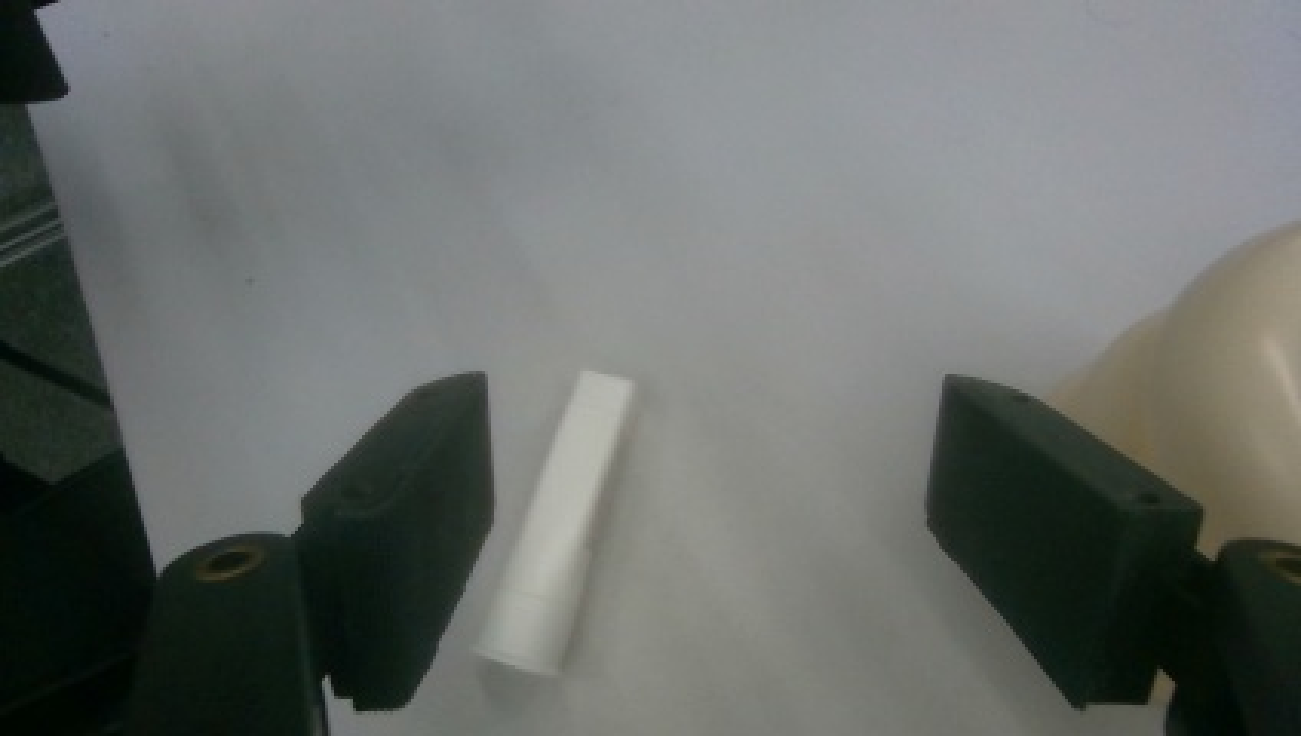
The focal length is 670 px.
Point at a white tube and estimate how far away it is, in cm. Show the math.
Position in the image: (538, 593)
Edge pixels: (515, 667), (602, 376)
Span in the image = sqrt((602 - 515)**2 + (667 - 376)**2) = 304 px
Real span ~ 8.7 cm
Distance from the camera = focal length * real span / span in the image = 670 * 8.7 / 304 = 19.2 cm
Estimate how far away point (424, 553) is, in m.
0.075
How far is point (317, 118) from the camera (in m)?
0.292
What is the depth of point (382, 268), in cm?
25.9
